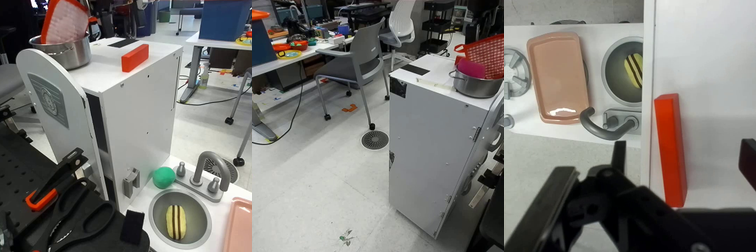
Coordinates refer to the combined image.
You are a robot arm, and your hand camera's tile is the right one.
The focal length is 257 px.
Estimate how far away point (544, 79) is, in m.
0.673
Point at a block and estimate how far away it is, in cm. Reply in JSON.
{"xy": [669, 147], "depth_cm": 19.9}
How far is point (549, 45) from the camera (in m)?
0.645
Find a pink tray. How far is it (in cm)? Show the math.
Pixel: (559, 77)
Opposite edges: (551, 33), (568, 124)
Span in pixels = √((568 − 551)² + (124 − 33)²) = 93 px
True span ≈ 23.4 cm
Distance = focal length × true span ÷ span in pixels = 257 × 23.4 ÷ 93 = 64.7 cm
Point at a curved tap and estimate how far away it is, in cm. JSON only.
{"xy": [605, 133], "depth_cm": 50.2}
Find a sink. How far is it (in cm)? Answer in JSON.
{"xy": [622, 94], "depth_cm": 64.8}
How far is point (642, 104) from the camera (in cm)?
23.5
